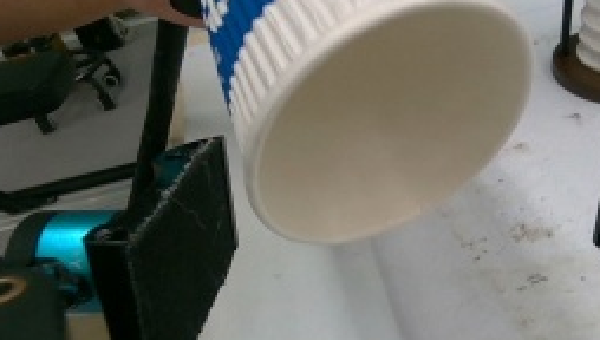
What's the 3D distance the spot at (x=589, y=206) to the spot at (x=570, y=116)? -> around 89 mm
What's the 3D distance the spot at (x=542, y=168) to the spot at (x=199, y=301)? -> around 252 mm
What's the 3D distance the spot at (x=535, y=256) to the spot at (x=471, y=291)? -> around 39 mm
